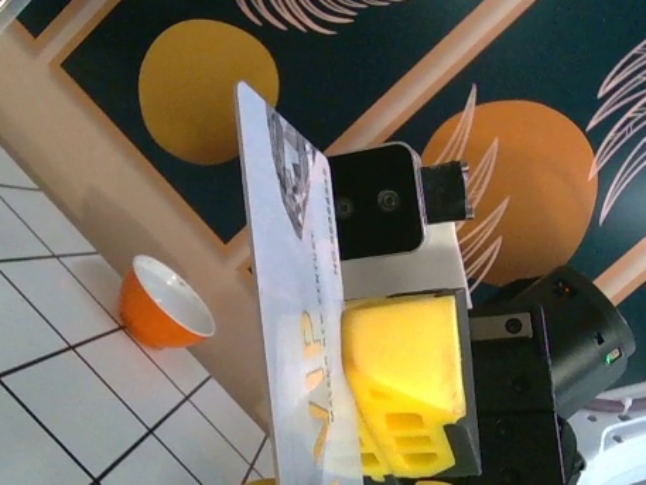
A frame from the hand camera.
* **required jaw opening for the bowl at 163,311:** 9.8 cm
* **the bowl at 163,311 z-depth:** 54.9 cm
